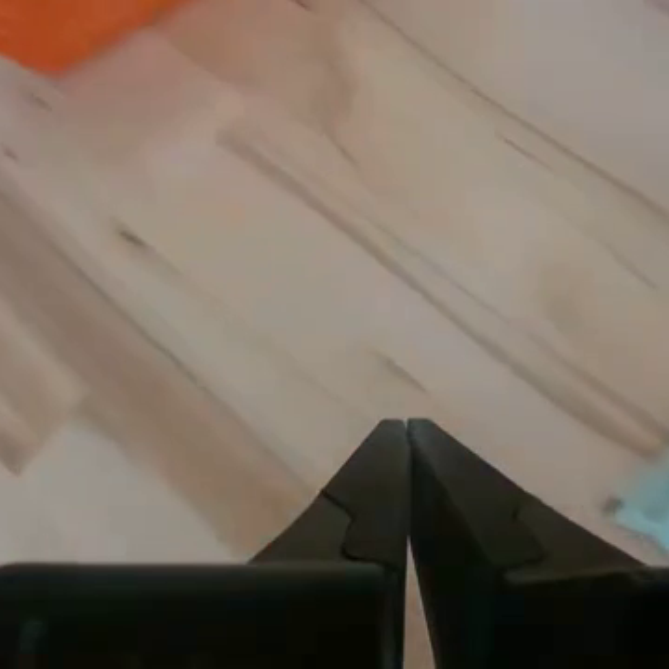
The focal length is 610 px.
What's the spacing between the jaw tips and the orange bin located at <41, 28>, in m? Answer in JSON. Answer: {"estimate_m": 0.207}
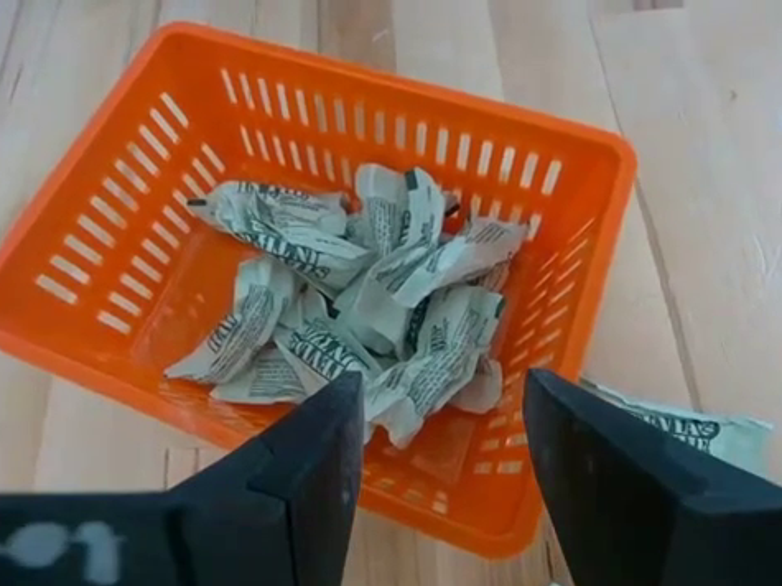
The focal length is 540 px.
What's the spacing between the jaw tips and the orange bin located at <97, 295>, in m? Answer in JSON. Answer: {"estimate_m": 0.125}
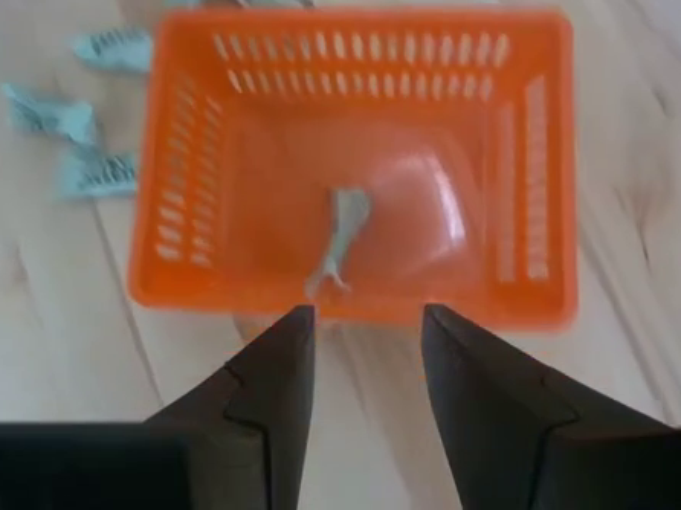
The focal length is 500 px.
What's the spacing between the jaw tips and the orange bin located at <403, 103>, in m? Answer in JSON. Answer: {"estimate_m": 0.147}
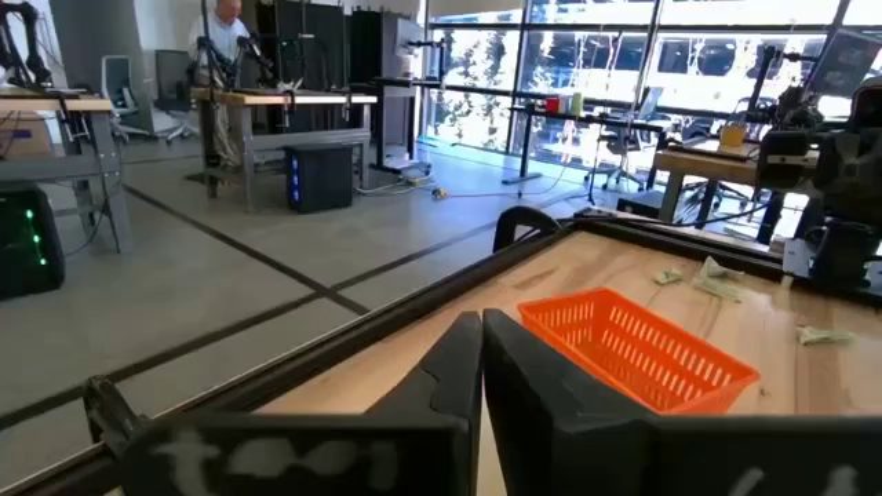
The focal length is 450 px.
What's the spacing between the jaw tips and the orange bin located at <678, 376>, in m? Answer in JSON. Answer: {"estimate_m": 0.328}
